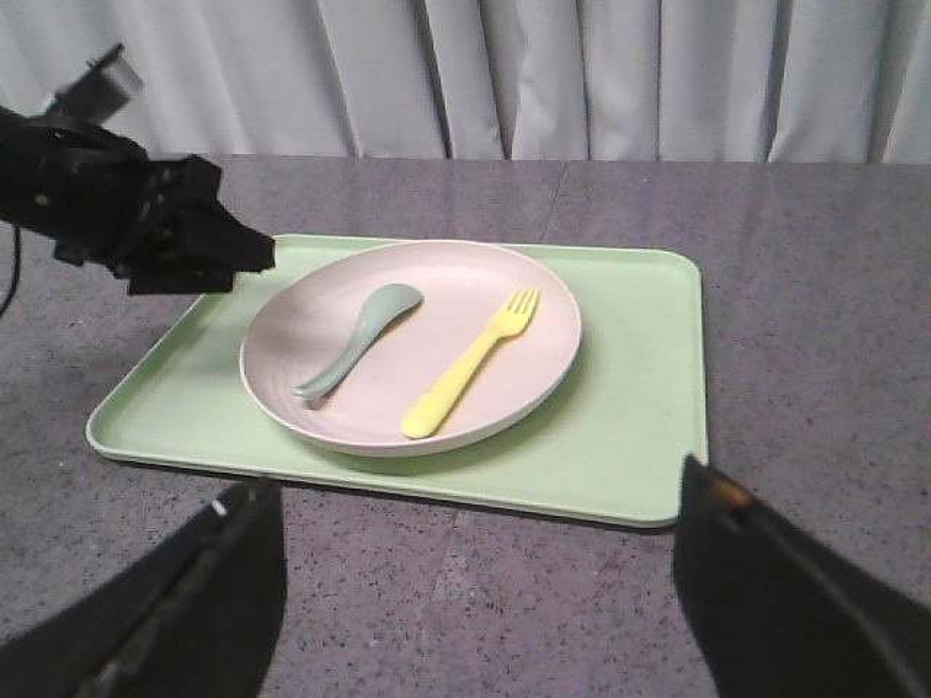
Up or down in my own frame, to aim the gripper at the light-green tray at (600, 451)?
down
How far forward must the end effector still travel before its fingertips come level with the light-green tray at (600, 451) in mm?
264
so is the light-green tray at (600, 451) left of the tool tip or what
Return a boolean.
false
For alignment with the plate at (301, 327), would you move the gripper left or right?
left
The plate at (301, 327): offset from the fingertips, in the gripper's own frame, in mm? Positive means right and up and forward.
(-121, -108, 388)
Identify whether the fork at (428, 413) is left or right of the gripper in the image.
left
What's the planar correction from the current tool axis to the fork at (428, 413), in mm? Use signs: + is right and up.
(-25, -128)
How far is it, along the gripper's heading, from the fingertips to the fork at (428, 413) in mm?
292
